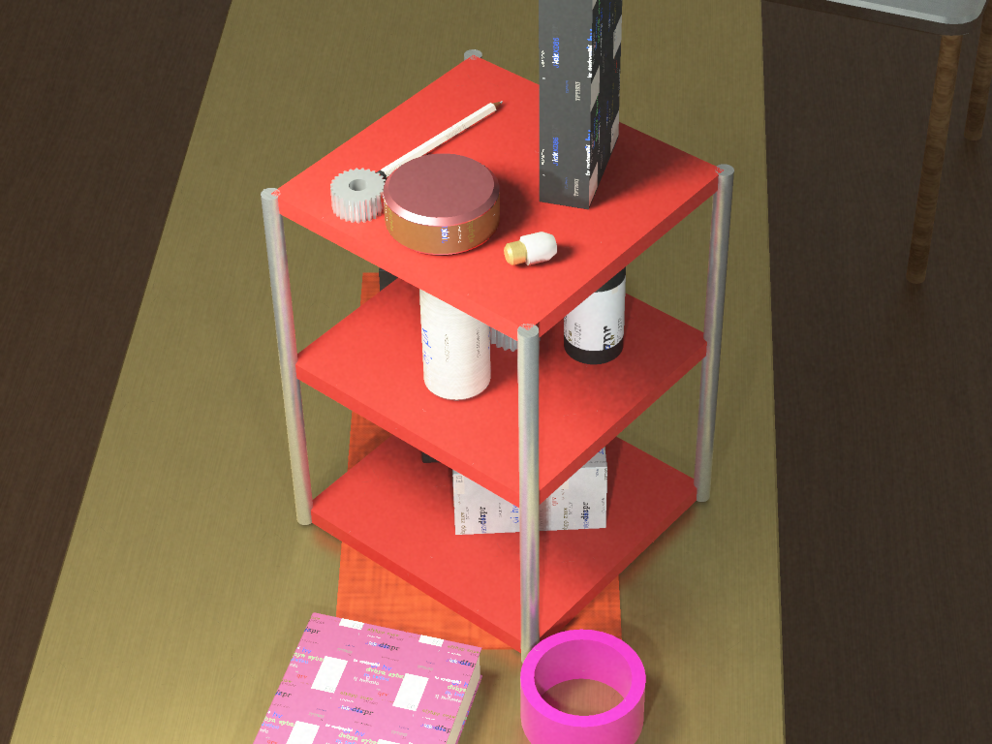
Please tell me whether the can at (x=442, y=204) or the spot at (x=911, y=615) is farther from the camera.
spot at (x=911, y=615)
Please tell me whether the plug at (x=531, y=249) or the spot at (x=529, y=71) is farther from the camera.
spot at (x=529, y=71)
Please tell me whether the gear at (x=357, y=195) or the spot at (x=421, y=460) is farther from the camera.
spot at (x=421, y=460)
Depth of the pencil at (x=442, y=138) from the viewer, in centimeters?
165
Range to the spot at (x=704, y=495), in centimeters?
186
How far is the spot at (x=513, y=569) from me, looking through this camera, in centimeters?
179
